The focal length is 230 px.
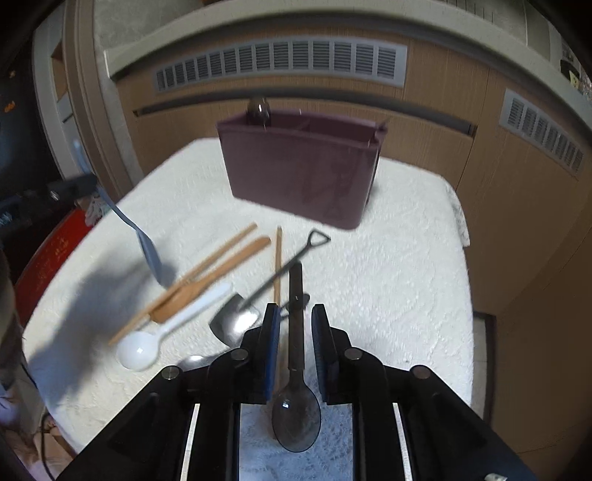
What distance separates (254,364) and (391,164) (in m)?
0.406

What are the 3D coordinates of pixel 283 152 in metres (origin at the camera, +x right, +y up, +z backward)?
(-0.011, 0.099, -0.215)

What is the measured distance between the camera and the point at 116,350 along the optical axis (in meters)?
0.156

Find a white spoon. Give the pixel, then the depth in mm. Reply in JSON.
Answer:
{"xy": [159, 333], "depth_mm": 172}

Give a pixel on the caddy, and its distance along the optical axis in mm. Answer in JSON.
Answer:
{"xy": [300, 174], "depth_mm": 227}

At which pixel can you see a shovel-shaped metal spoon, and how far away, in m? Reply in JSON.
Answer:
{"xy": [237, 320], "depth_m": 0.186}

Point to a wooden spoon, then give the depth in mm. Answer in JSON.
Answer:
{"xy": [185, 296], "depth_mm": 197}

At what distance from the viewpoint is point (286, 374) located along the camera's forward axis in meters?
0.154

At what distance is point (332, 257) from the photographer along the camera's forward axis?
0.230 metres

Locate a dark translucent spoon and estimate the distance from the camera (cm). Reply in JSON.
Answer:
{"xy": [296, 385], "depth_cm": 14.1}

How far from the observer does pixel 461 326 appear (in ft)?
0.550

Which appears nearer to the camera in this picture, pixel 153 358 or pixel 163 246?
pixel 153 358

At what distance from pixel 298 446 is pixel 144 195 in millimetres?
408

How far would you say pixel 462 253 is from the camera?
8.97 inches

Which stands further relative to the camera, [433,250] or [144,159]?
[144,159]

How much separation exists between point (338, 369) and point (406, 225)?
0.768 feet

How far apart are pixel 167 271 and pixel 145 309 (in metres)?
0.056

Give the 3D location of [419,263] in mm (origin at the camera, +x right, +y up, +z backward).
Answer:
(135, -13, -221)

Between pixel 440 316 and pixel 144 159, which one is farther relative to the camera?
pixel 144 159

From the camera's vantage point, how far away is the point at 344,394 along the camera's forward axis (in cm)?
6.9

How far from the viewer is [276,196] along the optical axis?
265 mm

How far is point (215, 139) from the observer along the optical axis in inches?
18.52
